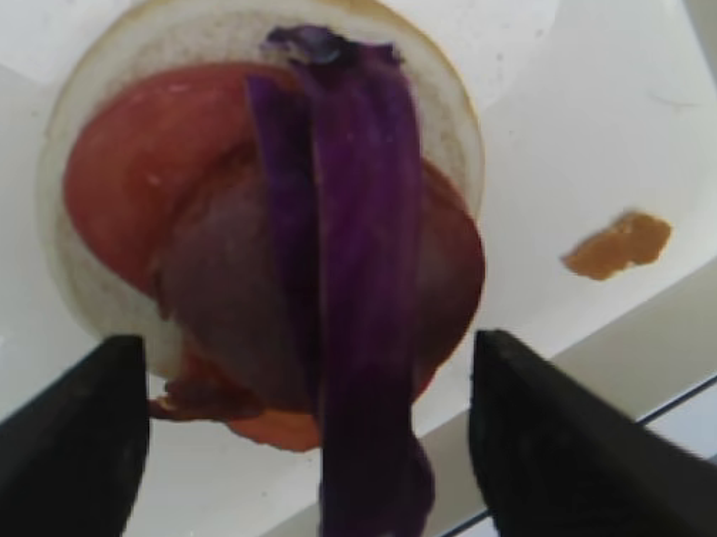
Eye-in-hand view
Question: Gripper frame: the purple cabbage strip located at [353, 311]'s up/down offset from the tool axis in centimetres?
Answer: Up 1.9 centimetres.

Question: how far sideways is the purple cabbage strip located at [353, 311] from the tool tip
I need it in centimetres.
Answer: Right 0.6 centimetres.

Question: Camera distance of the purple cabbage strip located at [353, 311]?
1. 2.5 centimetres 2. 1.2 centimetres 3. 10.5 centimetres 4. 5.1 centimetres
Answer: 3

